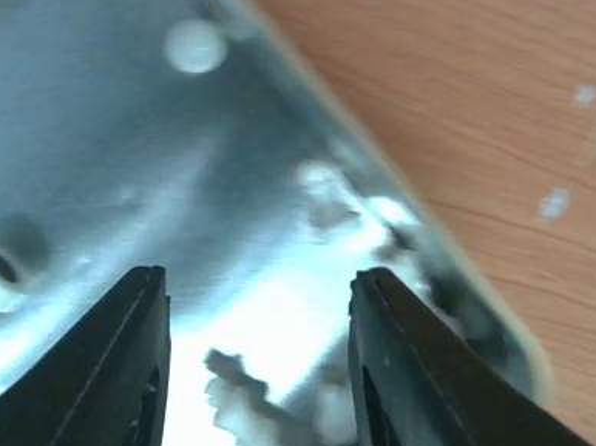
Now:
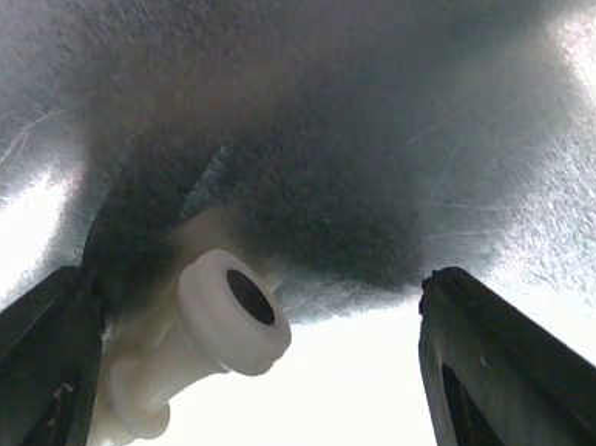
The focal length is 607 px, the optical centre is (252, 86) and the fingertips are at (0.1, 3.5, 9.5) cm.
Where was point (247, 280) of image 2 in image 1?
[0, 257]
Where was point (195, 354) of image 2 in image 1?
out of view
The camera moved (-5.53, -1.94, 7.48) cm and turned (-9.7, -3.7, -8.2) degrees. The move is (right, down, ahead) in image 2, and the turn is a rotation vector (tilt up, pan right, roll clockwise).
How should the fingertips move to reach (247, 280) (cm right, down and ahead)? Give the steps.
Same point in image 1: (0, 257)
Lens distortion: small
With the camera's turn undone = (0, 257) rotated by (9.7, 3.7, 8.2) degrees = (37, 115)
Shift in x = 37 − 247 = -210 px
Pixels from centre = 37 − 252 = -215 px
Depth = (focal length × move right − pixels from centre × move ahead) / shift = (607 × (-5.53) − (-215) × 7.48) / (-210) = (-3356.71 − (-1608.2)) / (-210) = -1748.51 / (-210) = 8.3 cm
Right of the camera = (x − centre x) × depth / focal length = (247 − 252) × 8.3 / 607 = -0.1 cm
Down from the camera = (y − centre y) × depth / focal length = (280 − 86) × 8.3 / 607 = 2.7 cm
From the fingertips = (right, down, depth) − fingertips = (-0.1, 2.7, 8.3) − (0.1, 3.5, 9.5) = (-0.2, -0.8, -1.2) cm
Would closing now pinch that exact spot? maybe
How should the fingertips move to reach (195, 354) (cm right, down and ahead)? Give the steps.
Same point in image 1: out of view, so can't triangulate
Depth ≈ 8.5 cm
Right of the camera = (x − centre x) × depth / focal length = (195 − 252) × 8.5 / 607 = -0.8 cm
Down from the camera = (y − centre y) × depth / focal length = (354 − 86) × 8.5 / 607 = 3.8 cm
From the fingertips = (right, down, depth) − fingertips = (-0.8, 3.8, 8.5) − (0.1, 3.5, 9.5) = (-0.9, 0.3, -1.0) cm
Would closing now pinch that exact spot? yes
